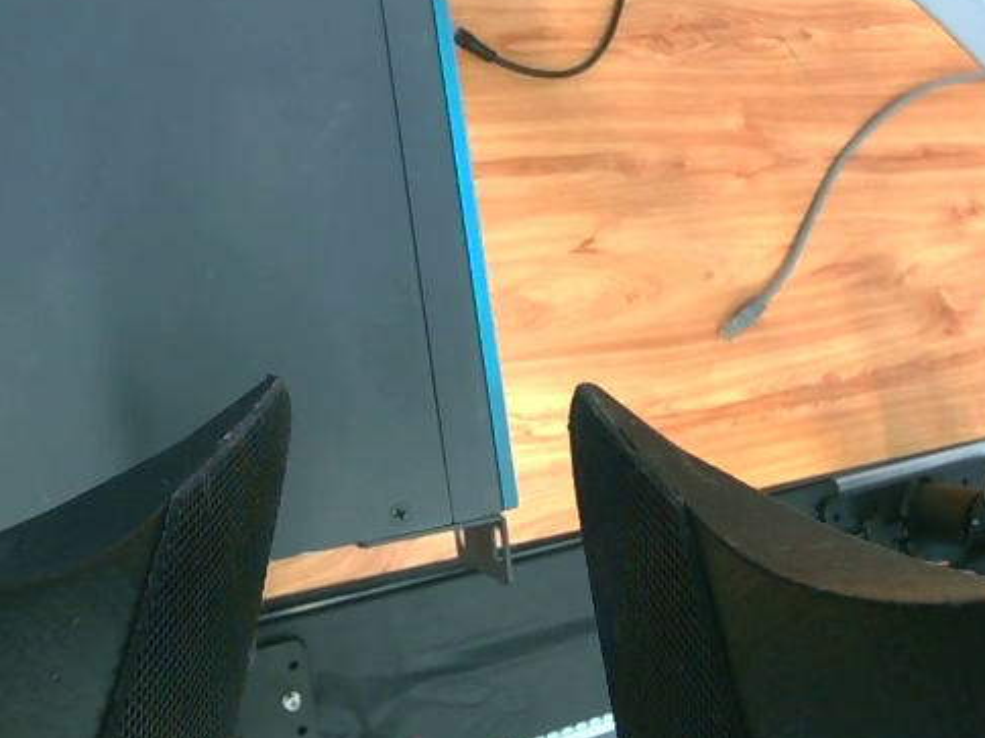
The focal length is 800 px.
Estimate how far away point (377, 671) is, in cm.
51.2
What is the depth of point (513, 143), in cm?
58.8
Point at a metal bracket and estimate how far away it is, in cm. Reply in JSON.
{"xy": [483, 541], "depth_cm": 22.8}
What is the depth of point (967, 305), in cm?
71.2
